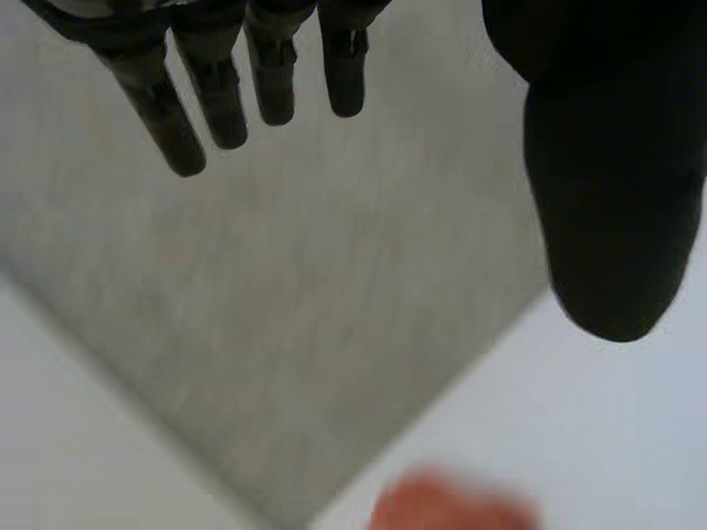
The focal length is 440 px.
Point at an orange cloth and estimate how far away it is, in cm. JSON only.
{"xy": [453, 507], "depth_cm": 33.7}
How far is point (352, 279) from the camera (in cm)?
60.7
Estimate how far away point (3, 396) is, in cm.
43.0
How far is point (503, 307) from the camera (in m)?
0.643
